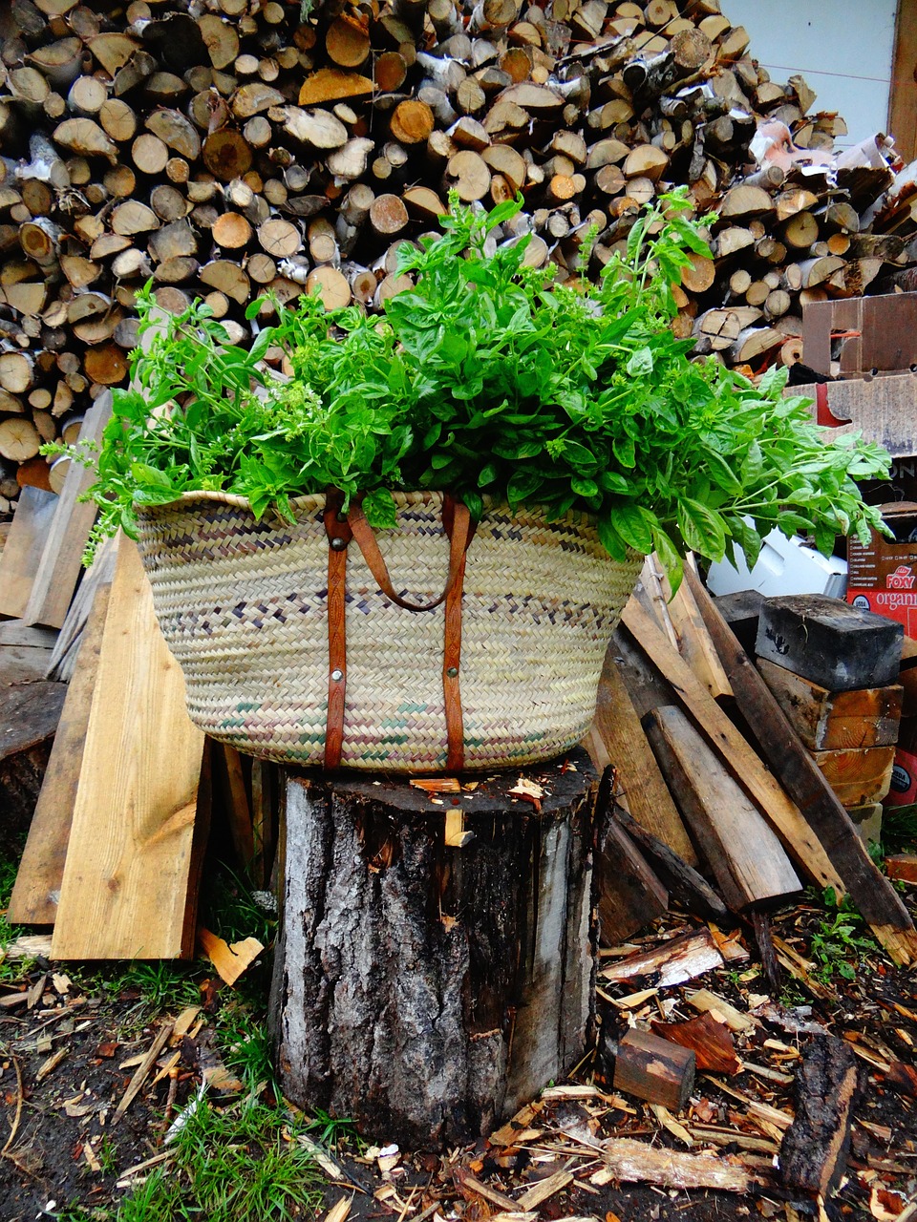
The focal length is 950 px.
Q: Can you see whether the woven straw basket or the wooden plank located at (132, 794) is farther from the camera?
A: It's the wooden plank.
Q: At what distance from the camera does the herb bunch appear? (in cm)
A: 83.9 centimetres.
Q: depth from camera for pixel (14, 63)
(in cm)
A: Somewhere near 174.7 centimetres.
Q: Need the farther of pixel (192, 546) and pixel (259, 805) from the camera.
A: Probably pixel (259, 805).
Q: What distance is pixel (375, 670) from the camera at? (in cm)
A: That's 88.9 centimetres.
